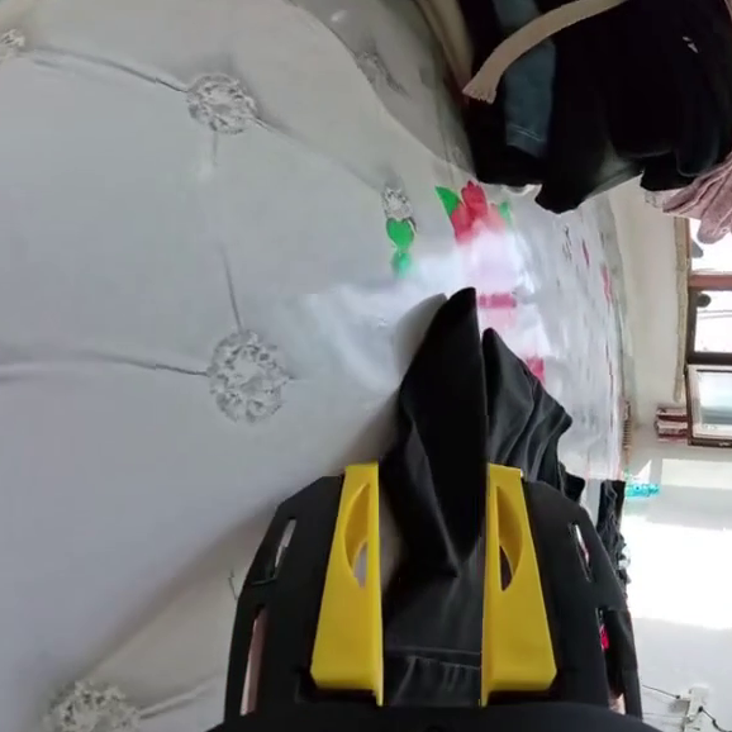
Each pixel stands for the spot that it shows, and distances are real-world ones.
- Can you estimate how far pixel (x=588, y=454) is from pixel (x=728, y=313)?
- about 223.8 centimeters
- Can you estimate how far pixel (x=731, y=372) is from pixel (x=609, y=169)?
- about 275.7 centimeters
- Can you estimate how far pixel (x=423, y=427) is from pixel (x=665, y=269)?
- about 231.0 centimeters
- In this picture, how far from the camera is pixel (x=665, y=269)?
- about 163.9 centimeters
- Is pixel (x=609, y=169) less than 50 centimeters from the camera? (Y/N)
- Y
